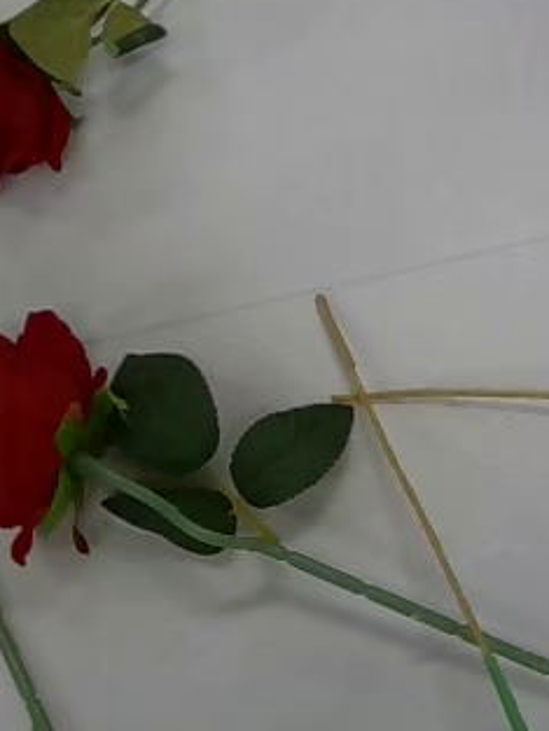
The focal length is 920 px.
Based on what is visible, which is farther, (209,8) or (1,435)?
(209,8)

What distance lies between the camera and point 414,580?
0.354 meters

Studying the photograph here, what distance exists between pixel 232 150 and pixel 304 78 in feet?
0.168

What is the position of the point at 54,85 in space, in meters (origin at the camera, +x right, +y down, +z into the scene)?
(-0.115, -0.147, 0.462)

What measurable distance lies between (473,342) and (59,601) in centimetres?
19.5

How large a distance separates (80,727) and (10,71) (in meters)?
0.279

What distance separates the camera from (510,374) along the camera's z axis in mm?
370

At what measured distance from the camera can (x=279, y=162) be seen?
0.423 m

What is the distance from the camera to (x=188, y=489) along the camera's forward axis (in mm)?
375

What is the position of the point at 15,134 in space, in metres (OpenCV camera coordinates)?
(-0.121, -0.108, 0.411)

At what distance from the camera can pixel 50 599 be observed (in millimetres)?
379

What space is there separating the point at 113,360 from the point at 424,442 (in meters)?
0.138

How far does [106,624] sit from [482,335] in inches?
7.36

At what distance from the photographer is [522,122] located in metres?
0.403

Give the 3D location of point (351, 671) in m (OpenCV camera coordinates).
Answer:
(0.027, 0.107, 0.348)

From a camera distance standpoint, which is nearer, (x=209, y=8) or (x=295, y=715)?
(x=295, y=715)

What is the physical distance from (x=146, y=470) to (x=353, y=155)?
16.8 centimetres

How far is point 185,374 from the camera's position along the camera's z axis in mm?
371

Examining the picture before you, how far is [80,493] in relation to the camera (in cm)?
36.6

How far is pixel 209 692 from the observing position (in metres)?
0.356
